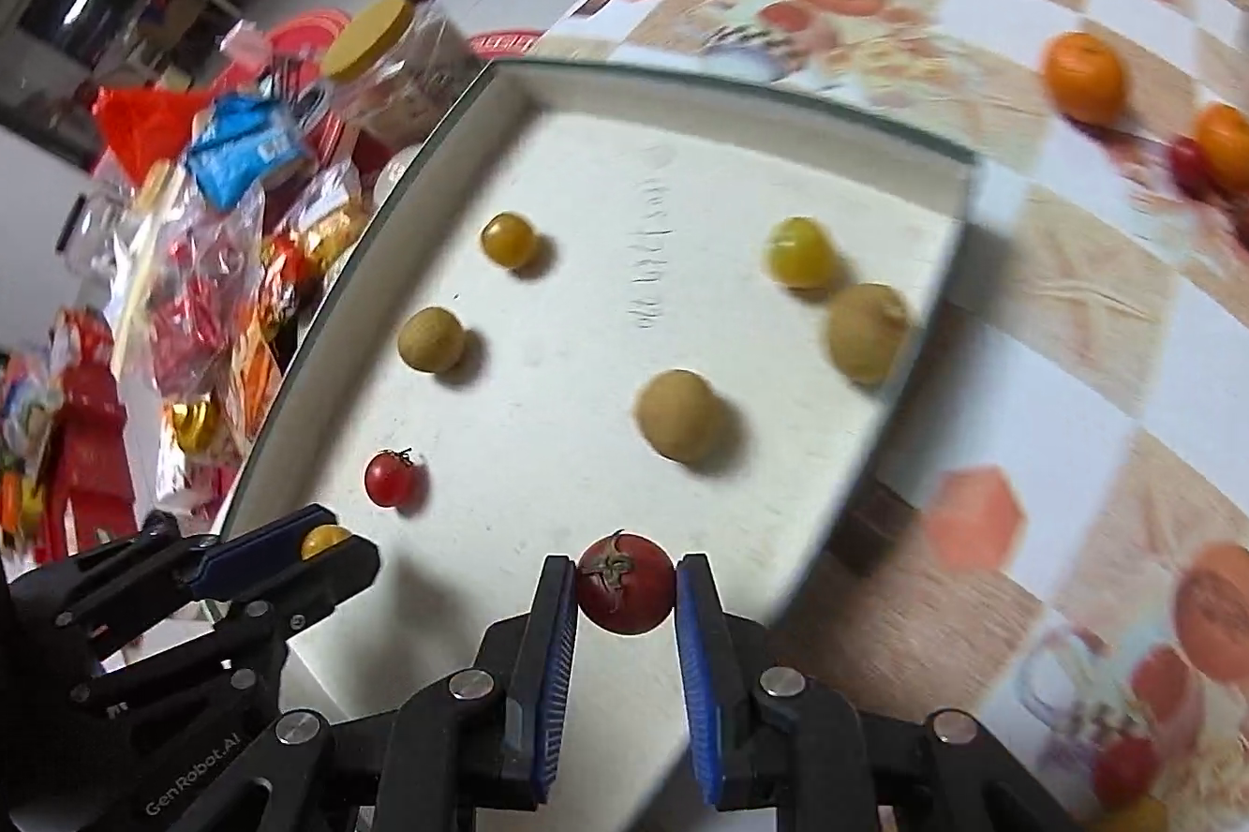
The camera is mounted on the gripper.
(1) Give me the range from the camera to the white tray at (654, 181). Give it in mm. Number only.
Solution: 206
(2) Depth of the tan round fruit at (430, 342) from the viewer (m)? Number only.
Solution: 0.200
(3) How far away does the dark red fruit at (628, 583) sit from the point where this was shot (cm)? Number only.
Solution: 11.1
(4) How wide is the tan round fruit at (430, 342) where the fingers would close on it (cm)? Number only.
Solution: 2.5
